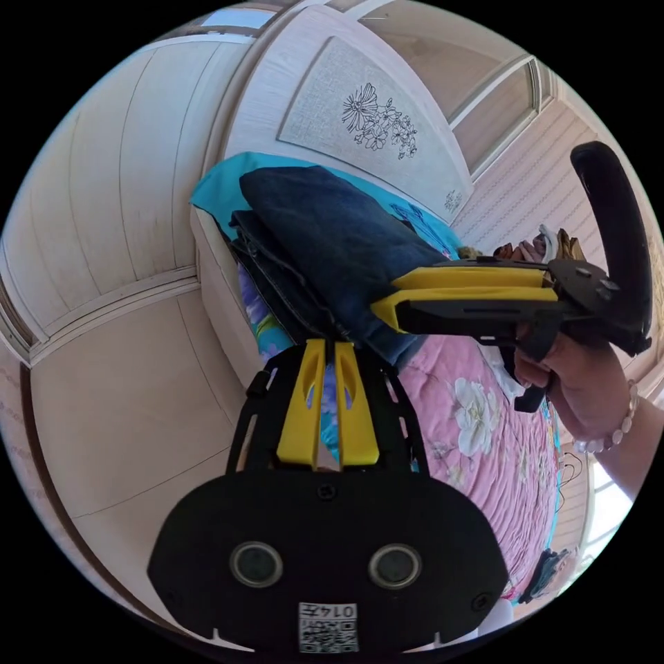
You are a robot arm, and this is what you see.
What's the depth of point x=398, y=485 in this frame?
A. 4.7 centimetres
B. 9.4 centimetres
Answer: A.
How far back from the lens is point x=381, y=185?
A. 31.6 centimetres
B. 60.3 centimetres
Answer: B.
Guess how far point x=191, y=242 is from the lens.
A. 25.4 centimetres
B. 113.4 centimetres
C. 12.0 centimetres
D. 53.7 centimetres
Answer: D.
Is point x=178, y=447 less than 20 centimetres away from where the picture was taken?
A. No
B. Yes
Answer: A.
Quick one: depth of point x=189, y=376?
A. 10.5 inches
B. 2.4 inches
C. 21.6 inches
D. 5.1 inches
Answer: C.
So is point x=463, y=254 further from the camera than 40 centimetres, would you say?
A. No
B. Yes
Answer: B.
